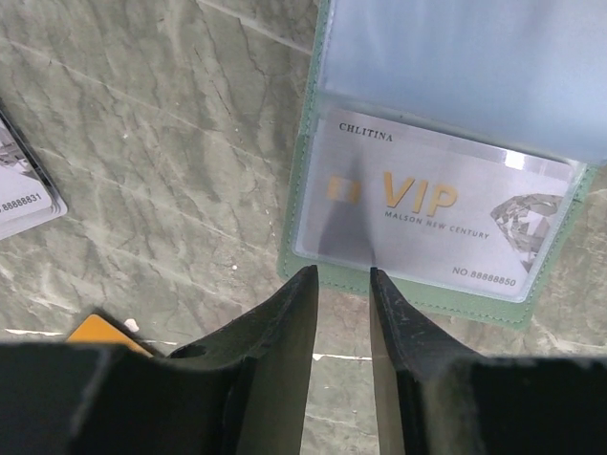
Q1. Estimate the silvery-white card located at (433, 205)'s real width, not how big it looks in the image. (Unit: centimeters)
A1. 5.6 centimeters

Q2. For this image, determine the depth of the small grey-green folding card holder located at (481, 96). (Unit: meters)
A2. 0.126 meters

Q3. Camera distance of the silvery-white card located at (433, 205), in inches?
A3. 5.7 inches

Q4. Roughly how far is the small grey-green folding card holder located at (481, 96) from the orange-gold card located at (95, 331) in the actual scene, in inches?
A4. 7.4 inches

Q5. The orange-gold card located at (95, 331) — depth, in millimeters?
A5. 185 millimeters

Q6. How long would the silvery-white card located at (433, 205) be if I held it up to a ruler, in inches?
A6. 3.6 inches

